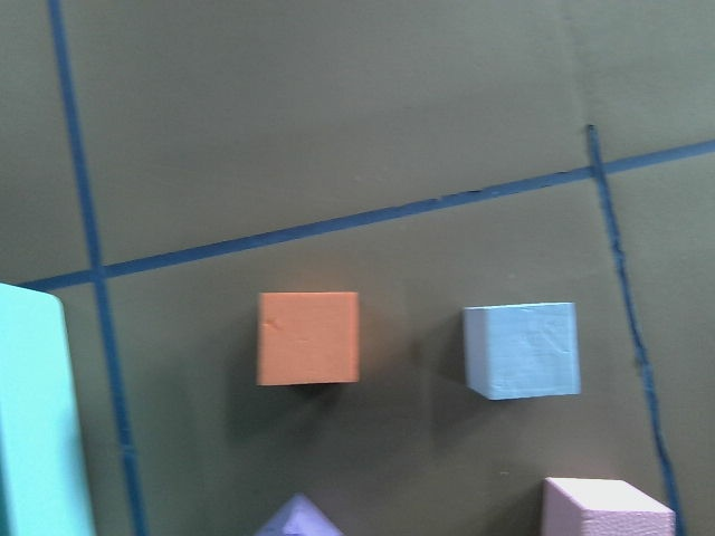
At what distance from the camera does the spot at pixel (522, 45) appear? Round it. 42 centimetres
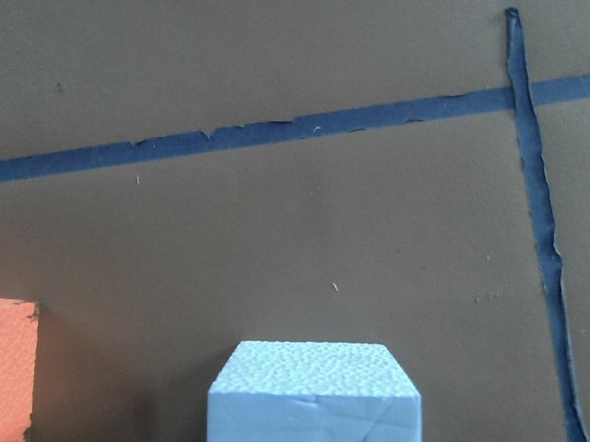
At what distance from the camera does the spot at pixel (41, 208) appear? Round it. 18 centimetres
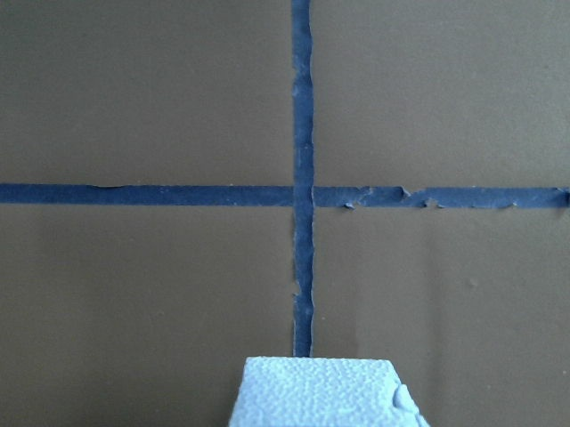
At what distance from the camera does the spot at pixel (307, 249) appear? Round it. 20 centimetres
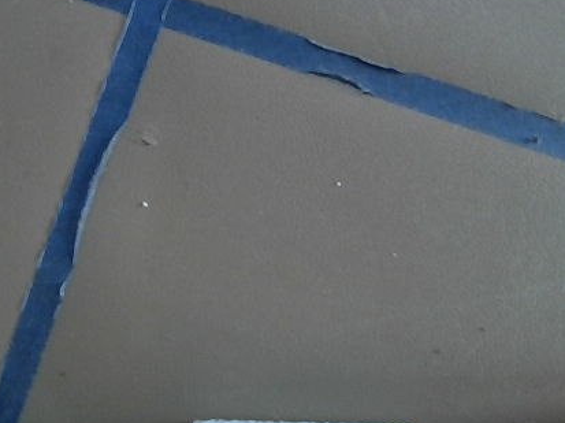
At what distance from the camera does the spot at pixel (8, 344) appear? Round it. 18 centimetres
